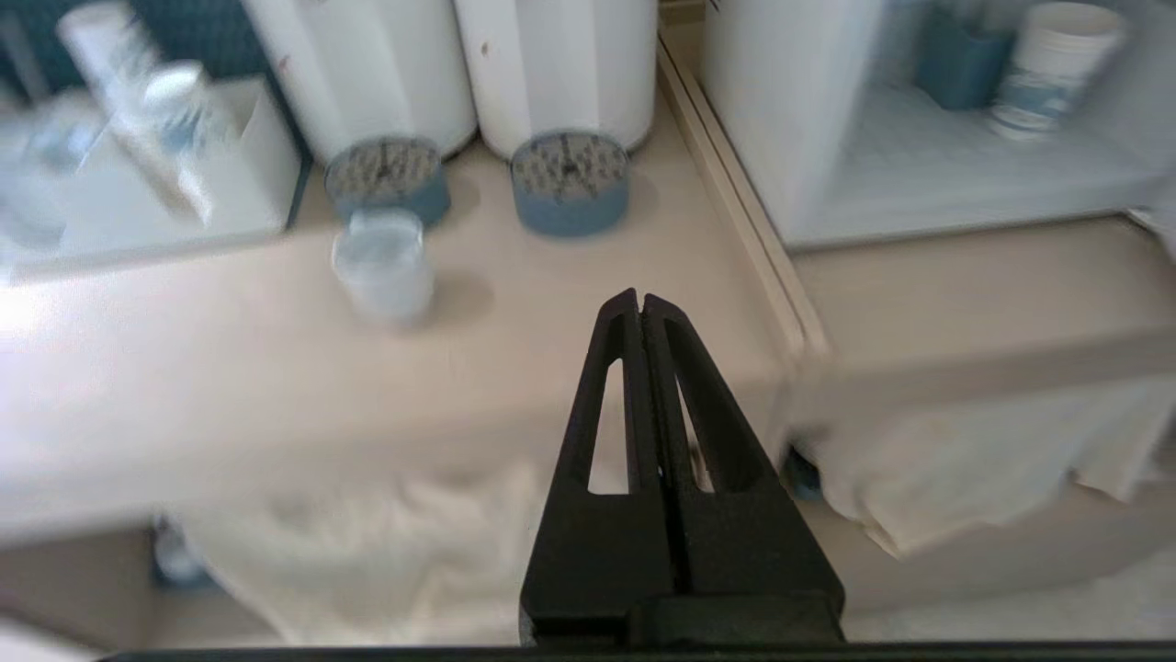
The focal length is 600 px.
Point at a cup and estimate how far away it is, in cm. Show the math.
Location: (378, 254)
Edges: (380, 211), (385, 323)
Size in pixels = sqrt((385 - 380)^2 + (323 - 211)^2) = 112 px
Real size: about 9.5 cm
Depth = focal length * real size / size in pixels = 600 * 9.5 / 112 = 50.9 cm
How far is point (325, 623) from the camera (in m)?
0.82
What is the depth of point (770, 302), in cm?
48.5
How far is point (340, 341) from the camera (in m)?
0.52
